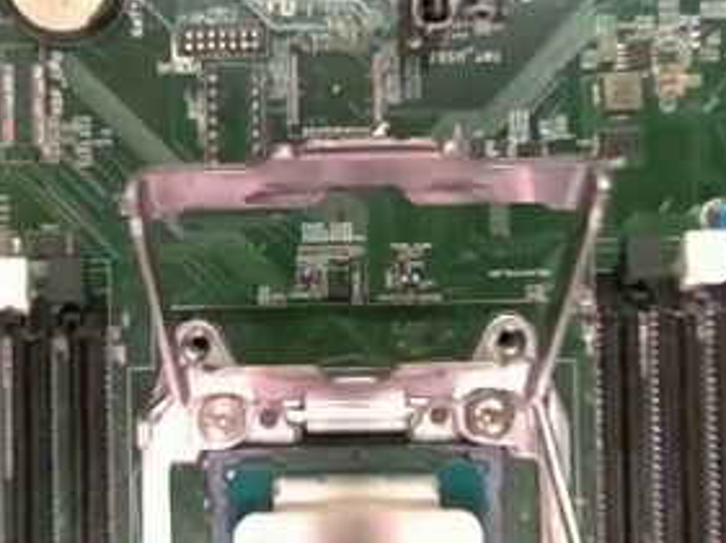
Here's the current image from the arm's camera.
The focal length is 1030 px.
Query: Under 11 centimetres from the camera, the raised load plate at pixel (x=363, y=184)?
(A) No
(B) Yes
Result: (A)
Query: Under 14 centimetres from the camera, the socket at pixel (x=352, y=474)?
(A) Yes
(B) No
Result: (B)
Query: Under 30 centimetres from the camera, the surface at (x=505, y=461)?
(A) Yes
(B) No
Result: (A)
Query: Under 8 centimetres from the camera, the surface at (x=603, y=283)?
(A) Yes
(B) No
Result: (B)
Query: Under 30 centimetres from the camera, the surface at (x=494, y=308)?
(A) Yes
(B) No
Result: (A)
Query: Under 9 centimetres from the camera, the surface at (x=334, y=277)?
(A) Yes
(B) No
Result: (B)
